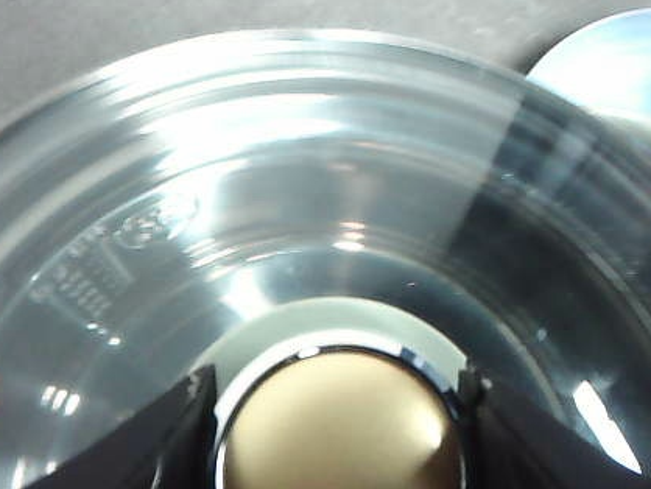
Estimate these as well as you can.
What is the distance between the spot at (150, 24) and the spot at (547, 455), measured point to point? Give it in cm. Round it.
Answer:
34 cm
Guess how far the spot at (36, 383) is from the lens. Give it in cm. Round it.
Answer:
18 cm
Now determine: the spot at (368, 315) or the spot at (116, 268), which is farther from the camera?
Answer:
The spot at (116, 268)
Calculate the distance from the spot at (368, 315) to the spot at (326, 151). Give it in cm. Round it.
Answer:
8 cm
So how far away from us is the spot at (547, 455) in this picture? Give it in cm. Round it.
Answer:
9 cm
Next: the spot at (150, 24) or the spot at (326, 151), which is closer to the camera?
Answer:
The spot at (326, 151)
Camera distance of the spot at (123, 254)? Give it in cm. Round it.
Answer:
19 cm
